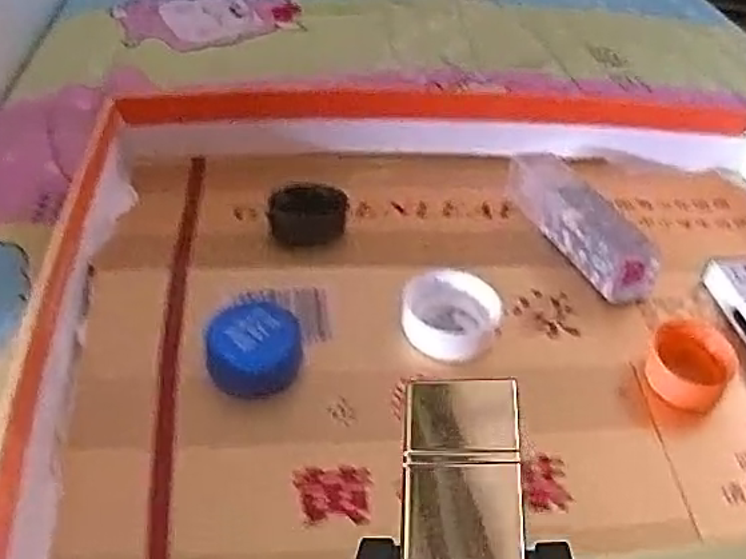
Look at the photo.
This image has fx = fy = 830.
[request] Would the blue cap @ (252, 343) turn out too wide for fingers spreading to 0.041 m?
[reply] no
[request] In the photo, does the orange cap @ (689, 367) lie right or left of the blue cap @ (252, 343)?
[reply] right
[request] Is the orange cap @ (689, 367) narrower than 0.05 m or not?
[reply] yes
